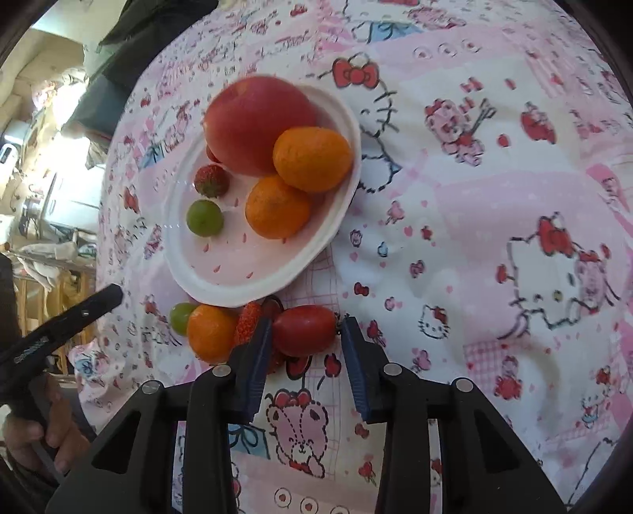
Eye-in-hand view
Any Hello Kitty bedspread in view? Yes or no?
=> Yes
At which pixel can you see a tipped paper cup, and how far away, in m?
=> Not visible
Relative to the camera, is point <366, 286> farther off than point <262, 329>? Yes or no?
=> Yes
Find the white plate and give the pixel.
=> <222, 285>
What is the distance between the camera and the cherry tomato @ <304, 330>?
=> 0.128 meters
Locate a green grape and estimate the distance from the camera (m).
=> <180, 316>, 0.175 meters
